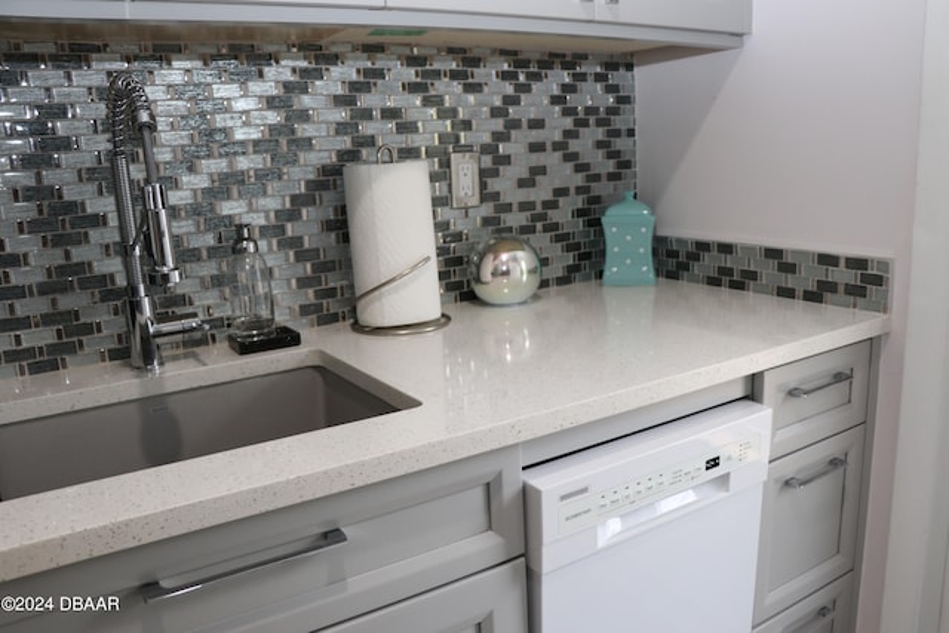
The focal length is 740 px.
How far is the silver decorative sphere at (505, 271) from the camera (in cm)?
164.6
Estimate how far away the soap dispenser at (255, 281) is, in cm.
144.5
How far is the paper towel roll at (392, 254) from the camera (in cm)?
146.8
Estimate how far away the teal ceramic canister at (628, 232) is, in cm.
186.0
